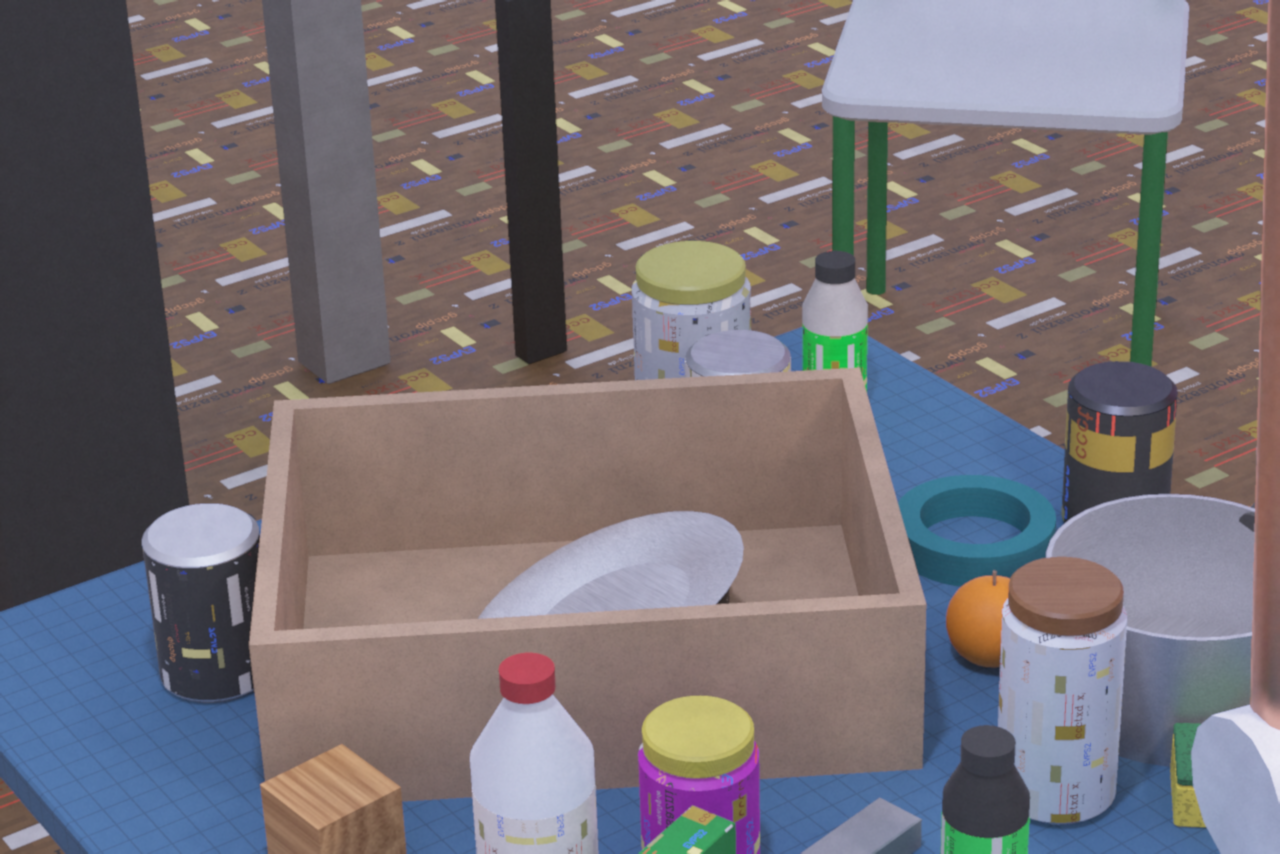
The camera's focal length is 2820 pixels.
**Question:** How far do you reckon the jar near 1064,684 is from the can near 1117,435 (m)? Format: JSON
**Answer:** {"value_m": 0.32}

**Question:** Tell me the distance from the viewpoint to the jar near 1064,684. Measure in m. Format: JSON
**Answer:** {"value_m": 1.62}

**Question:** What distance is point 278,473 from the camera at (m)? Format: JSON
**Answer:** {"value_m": 1.83}

